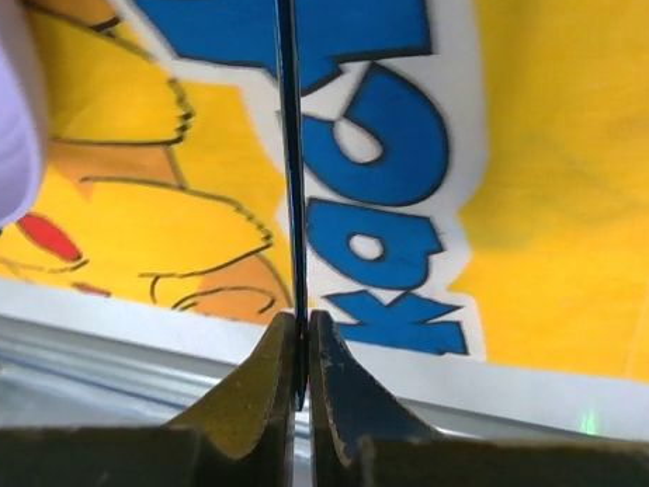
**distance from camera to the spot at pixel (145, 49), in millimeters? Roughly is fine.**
138 mm

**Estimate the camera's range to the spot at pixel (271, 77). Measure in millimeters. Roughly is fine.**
131 mm

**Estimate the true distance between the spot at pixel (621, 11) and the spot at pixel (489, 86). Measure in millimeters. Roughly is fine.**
27 mm

